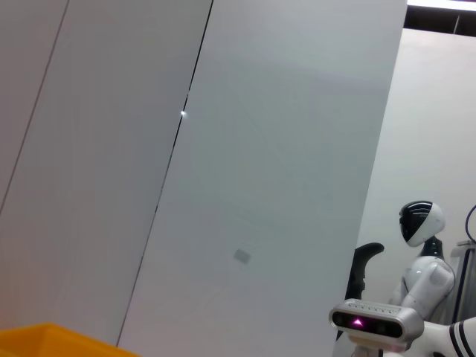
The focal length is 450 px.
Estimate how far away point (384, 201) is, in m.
2.53
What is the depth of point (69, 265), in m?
0.69
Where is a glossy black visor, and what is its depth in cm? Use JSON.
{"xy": [415, 219], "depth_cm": 206.1}
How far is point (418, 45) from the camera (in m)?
2.78
